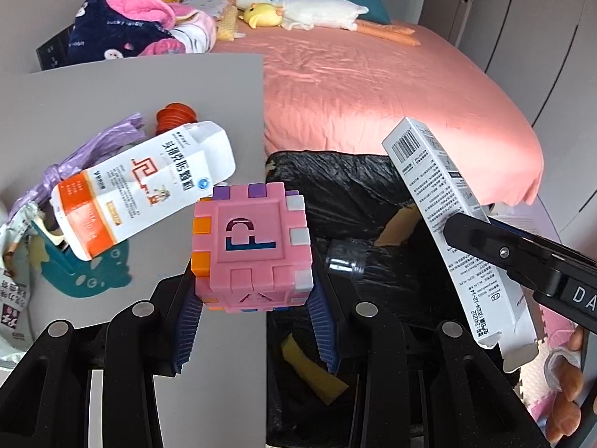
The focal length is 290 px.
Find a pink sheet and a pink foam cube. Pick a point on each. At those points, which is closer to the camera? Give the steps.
Pink sheet: pixel (337, 90), depth ≈ 95.1 cm
Pink foam cube: pixel (251, 260), depth ≈ 8.9 cm
Compare the depths: 8.9 < 95.1
Answer: pink foam cube
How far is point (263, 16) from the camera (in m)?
1.310
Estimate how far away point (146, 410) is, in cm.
4.3
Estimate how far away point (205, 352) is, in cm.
16.4
